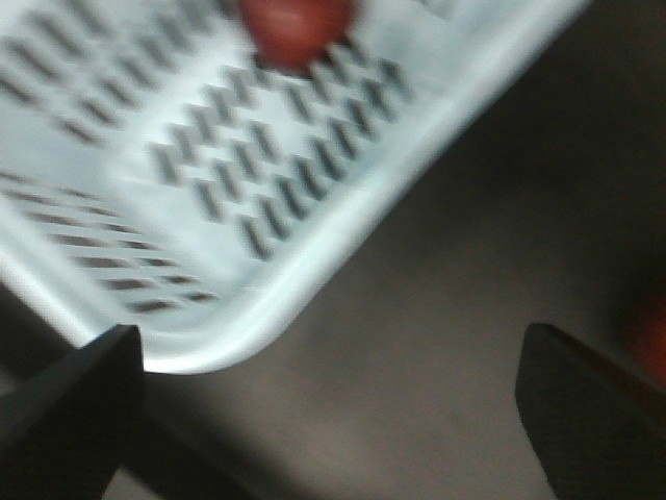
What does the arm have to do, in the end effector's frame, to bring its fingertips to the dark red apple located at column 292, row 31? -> Left 2.1 cm / up 7.1 cm / forward 22.8 cm
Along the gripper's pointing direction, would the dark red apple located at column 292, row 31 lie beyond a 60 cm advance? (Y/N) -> N
